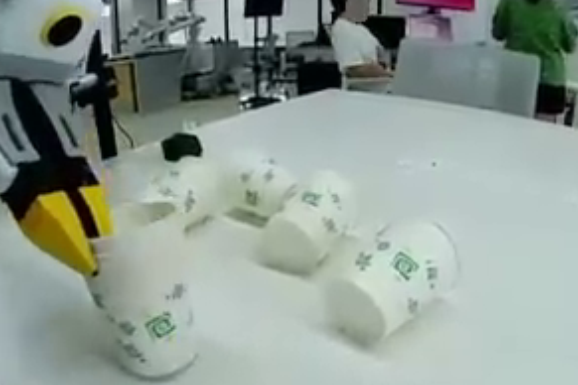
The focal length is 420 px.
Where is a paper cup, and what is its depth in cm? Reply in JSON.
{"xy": [296, 239], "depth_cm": 33.9}
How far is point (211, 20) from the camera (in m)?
5.140
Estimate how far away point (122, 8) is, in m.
4.795
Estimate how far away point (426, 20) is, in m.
2.798
